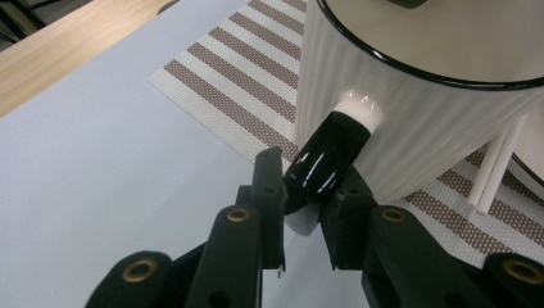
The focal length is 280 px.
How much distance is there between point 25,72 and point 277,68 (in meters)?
0.206

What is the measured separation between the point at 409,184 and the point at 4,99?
11.14 inches

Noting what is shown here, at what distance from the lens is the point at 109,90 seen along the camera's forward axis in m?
0.194

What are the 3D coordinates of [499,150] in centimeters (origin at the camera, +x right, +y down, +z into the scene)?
(10.7, -0.2, 13.0)

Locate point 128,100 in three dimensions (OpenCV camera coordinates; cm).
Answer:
(-9.8, -3.7, 19.0)

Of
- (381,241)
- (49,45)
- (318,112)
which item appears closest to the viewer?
(381,241)

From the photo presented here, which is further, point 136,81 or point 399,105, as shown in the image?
point 136,81

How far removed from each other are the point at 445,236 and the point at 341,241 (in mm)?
102

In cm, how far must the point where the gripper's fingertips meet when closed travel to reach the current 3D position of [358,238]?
4.3

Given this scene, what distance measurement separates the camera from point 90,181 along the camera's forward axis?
0.163 meters

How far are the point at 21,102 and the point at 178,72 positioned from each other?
4.91 inches

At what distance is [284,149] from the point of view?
171 mm

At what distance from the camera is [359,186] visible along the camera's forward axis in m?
0.079

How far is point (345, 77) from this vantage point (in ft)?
0.237

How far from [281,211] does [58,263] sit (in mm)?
139

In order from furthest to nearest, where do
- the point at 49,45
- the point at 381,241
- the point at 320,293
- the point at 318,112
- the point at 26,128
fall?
the point at 49,45, the point at 26,128, the point at 320,293, the point at 318,112, the point at 381,241

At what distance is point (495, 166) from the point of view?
126mm

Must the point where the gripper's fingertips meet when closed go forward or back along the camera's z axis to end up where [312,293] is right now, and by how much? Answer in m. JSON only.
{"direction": "forward", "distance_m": 0.022}

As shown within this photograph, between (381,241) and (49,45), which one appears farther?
(49,45)

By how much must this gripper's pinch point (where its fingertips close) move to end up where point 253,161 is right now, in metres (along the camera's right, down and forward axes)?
(-0.021, -0.003, 0.055)

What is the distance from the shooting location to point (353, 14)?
0.126 metres

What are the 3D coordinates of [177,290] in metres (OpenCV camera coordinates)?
(-0.021, 0.030, 0.061)

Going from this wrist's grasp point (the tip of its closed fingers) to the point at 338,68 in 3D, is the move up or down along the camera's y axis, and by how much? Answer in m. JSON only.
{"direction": "up", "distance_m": 0.030}

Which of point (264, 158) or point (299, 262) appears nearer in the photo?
point (264, 158)

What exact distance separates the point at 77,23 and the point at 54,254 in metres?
0.208

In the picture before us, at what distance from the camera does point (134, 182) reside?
16.3 centimetres

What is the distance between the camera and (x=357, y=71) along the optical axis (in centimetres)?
6.8
